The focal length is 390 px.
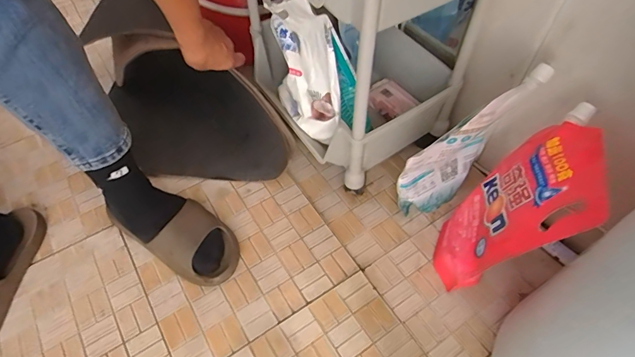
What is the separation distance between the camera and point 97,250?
62.1 centimetres

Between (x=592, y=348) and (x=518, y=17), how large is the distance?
38.8cm

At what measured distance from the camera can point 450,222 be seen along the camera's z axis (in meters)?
0.585

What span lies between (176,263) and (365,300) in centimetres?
28.6

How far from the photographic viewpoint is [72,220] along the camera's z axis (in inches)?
25.72

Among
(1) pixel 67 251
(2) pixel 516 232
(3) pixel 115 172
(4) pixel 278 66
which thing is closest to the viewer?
(2) pixel 516 232

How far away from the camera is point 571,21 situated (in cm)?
44.5

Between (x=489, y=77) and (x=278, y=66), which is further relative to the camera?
(x=278, y=66)

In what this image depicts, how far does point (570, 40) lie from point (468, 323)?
0.383 meters

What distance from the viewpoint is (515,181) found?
0.470m

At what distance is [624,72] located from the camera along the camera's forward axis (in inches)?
16.68

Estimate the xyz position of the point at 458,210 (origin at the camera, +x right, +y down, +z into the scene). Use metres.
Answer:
(0.214, 0.048, 0.585)

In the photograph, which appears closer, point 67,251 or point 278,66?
point 67,251

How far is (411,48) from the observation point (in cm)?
65.1

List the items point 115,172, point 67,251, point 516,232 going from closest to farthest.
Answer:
point 516,232 < point 115,172 < point 67,251

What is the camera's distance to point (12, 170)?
709mm

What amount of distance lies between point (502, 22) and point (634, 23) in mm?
150

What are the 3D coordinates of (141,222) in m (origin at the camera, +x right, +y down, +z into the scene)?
(-0.269, 0.067, 0.591)

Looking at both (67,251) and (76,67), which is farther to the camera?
(67,251)

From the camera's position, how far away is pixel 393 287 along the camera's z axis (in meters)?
0.575

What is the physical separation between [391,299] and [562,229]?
0.263m

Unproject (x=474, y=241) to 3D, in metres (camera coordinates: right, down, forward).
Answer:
(0.208, 0.084, 0.511)

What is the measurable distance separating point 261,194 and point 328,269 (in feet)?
0.595
